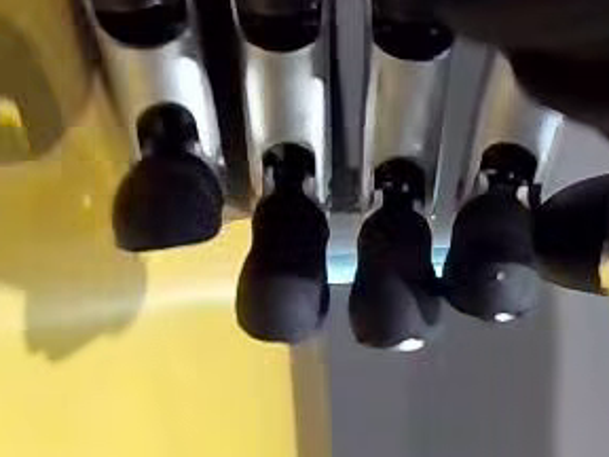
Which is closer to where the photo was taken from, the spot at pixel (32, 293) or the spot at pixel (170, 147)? the spot at pixel (32, 293)
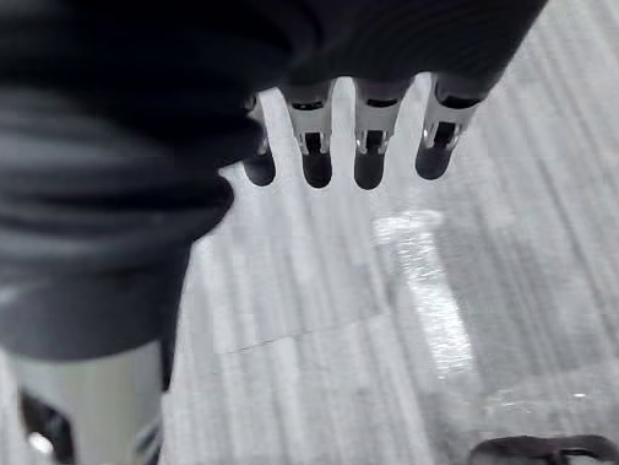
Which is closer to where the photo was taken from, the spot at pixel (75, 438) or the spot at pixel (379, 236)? the spot at pixel (75, 438)
